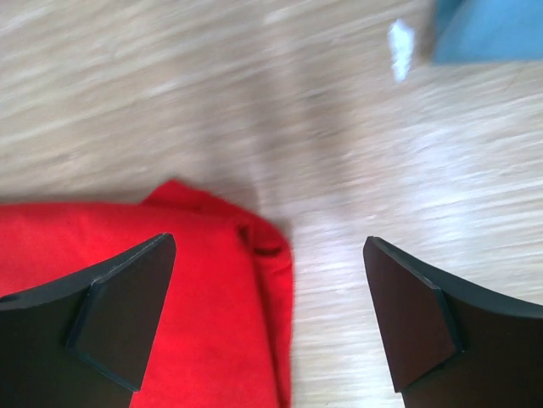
the red cloth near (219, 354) left/right from fingers - 37 mm to the left.
the red cloth observed depth - 245 mm.
